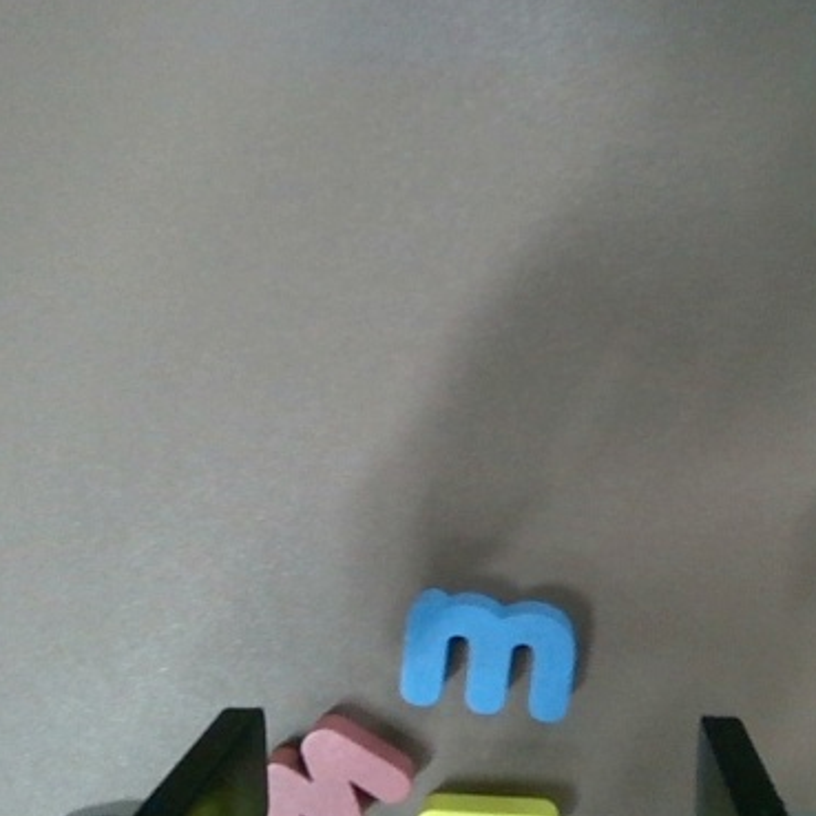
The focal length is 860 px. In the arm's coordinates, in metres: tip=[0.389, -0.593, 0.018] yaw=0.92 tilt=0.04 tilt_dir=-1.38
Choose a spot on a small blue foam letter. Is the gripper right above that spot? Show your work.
Small blue foam letter: at (492, 626)
Spot straight below the gripper: (489, 722)
Offset right in the image ≈ 0.001 m
Offset up in the image ≈ 0.022 m
Image right, in the arm's axes = (cos(yaw), sin(yaw)) = (cos(0.92), sin(0.92)) = (0.606, 0.796)
Image up, in the arm's axes = (-sin(yaw), cos(yaw)) = (-0.796, 0.606)
Move = offset right × image right + offset up × image up = 0.001 × (0.606, 0.796) + 0.022 × (-0.796, 0.606) = (-0.017, 0.014) m
Goal = tip + move = (0.389, -0.593) + (-0.017, 0.014) = (0.372, -0.579) m
Length of the move = √((-0.017)² + 0.014²) = 0.022 m
Lined up (within 0.02 m)? 0.022 ≥ 0.02, so no
